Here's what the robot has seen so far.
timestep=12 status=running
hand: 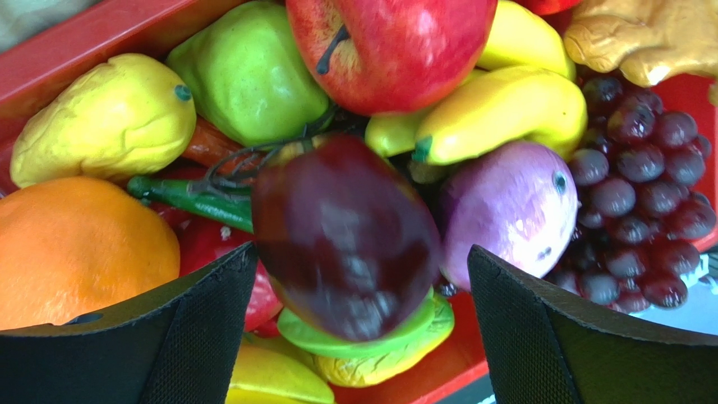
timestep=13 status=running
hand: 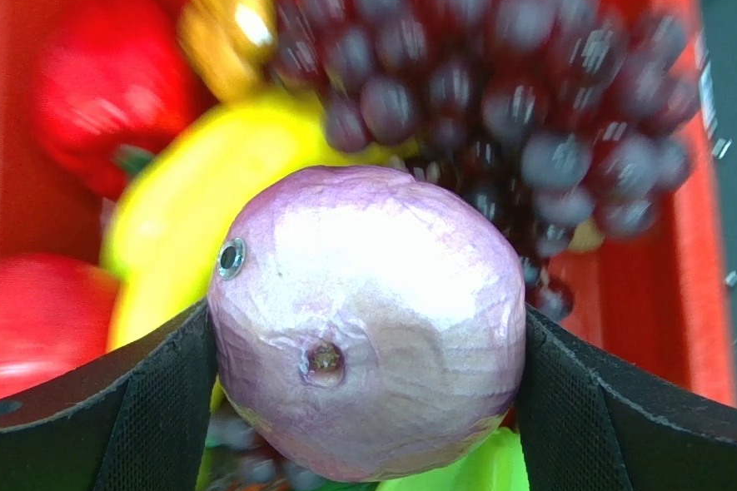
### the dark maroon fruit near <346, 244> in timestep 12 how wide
roughly 6.5 centimeters

